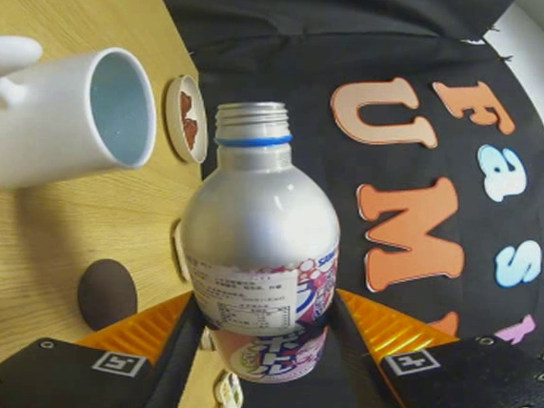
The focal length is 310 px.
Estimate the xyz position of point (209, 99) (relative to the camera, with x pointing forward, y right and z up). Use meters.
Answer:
(0.883, -0.189, 0.361)

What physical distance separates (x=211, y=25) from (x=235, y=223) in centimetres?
84.0

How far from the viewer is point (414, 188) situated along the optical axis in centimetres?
85.2

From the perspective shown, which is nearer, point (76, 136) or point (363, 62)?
point (76, 136)

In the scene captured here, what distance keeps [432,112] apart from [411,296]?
663mm

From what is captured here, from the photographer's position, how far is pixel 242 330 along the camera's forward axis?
0.118m

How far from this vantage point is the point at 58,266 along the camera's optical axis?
0.714ft

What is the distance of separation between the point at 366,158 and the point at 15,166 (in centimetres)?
86.5

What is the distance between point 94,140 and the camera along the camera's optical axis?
0.113 meters

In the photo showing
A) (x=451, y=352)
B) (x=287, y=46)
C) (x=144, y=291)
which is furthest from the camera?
(x=287, y=46)

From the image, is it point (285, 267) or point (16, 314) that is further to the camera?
point (16, 314)

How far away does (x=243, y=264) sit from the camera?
0.103 meters

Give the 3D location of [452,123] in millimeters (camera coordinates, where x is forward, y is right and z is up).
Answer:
(872, 596, 292)

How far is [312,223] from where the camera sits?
4.29 inches

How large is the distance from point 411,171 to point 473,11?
748 millimetres

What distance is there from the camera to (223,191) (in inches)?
4.23

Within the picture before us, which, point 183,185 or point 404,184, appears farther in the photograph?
point 404,184

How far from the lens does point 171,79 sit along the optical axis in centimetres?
53.9

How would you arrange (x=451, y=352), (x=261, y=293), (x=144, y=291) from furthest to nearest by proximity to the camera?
(x=144, y=291), (x=261, y=293), (x=451, y=352)

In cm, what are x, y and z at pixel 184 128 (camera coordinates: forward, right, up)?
(55.0, -16.3, 16.1)

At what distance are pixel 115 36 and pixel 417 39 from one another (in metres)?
0.981

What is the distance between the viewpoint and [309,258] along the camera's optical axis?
0.353 feet

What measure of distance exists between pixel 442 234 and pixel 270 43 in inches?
32.49
